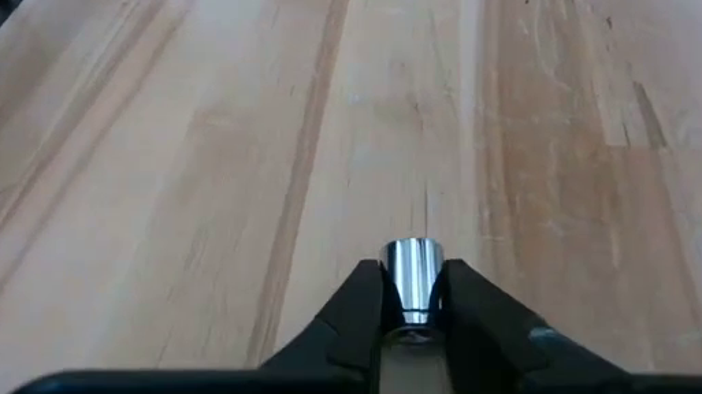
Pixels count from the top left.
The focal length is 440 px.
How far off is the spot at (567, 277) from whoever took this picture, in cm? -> about 6.6 centimeters
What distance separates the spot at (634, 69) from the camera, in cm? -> about 8.6 centimeters
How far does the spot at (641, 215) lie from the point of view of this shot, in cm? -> about 7.0 centimeters
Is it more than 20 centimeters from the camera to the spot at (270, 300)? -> no
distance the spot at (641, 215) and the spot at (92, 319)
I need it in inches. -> about 3.5 inches
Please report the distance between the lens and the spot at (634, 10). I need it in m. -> about 0.093 meters
